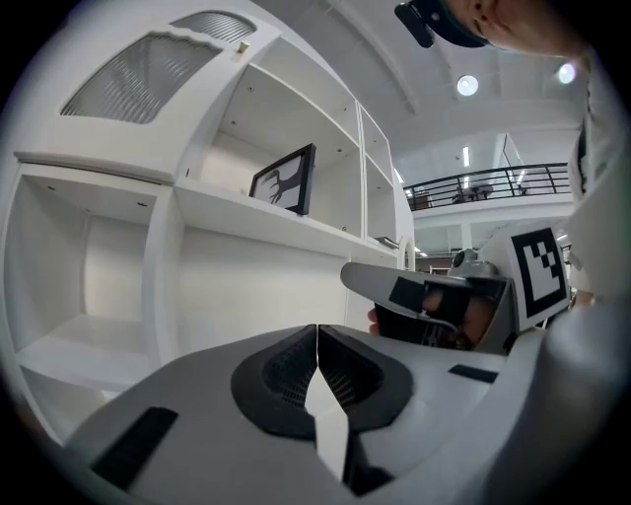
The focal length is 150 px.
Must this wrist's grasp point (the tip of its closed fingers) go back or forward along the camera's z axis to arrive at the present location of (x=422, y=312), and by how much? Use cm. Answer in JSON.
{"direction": "back", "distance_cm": 2.3}

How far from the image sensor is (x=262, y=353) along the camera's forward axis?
0.065 metres

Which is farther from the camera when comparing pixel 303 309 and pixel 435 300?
pixel 303 309

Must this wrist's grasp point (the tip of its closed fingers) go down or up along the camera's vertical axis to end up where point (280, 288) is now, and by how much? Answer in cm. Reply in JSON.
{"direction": "down", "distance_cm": 7.0}

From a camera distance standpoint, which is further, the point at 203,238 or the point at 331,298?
the point at 331,298

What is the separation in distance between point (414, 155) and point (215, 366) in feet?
20.410

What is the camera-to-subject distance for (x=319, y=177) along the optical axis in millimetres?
547

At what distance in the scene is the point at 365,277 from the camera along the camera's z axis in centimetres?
11.5

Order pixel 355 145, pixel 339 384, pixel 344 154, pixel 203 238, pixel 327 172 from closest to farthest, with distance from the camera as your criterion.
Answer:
pixel 339 384 < pixel 203 238 < pixel 355 145 < pixel 344 154 < pixel 327 172

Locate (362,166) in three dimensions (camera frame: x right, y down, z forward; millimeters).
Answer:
(143, -269, 419)

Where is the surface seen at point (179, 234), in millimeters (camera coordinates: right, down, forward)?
(-294, -38, 252)

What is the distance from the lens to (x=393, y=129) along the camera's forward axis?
3491 millimetres

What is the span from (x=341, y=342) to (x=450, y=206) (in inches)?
169.38

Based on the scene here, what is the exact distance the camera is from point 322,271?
61.7 centimetres

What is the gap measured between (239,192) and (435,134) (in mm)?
5868

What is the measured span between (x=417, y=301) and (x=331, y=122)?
1.519 ft

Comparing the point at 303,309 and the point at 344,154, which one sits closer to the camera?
the point at 344,154

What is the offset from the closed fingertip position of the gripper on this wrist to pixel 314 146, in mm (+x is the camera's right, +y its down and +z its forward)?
(-14, -267, 154)

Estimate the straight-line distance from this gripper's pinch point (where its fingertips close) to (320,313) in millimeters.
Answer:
537

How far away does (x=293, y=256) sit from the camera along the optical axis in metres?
0.520

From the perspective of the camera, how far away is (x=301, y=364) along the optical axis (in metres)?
0.083

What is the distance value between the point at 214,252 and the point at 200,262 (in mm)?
44

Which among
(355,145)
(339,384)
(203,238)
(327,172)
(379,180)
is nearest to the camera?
(339,384)

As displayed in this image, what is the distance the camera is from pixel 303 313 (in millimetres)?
542

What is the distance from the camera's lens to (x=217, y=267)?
0.352 meters

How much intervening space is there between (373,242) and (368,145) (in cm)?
64.6

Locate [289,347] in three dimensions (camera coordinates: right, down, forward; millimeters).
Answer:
(-15, 54, 74)
